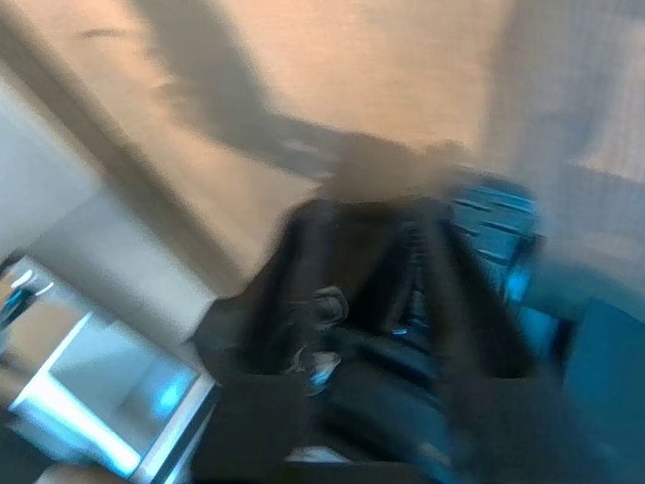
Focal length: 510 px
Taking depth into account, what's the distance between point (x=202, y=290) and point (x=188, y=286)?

44mm.

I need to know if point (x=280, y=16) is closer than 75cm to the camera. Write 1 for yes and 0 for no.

1

